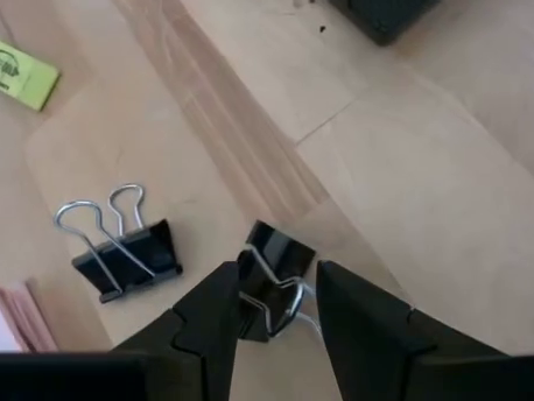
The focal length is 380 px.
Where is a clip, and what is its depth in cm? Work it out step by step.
Position in the image: (271, 283)
Endpoints: (254, 341), (282, 234)
Size in the image = √((282 − 254)² + (341 − 234)²) = 111 px
Real size ≈ 3.5 cm
Depth = focal length × real size / size in the image = 380 × 3.5 / 111 = 12.0 cm
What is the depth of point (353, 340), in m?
0.076
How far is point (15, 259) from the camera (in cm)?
15.8
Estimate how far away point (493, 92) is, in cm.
11.1
